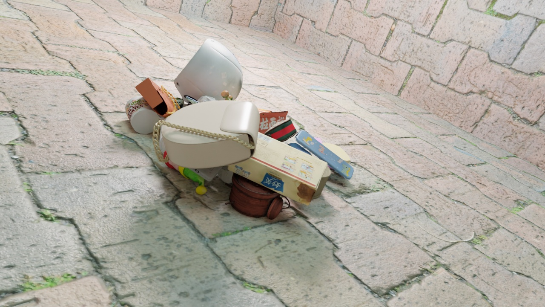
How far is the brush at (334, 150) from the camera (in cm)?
137.4
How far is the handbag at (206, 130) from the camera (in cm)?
86.7
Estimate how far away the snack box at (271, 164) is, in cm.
93.5
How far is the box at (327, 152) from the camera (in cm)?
121.4
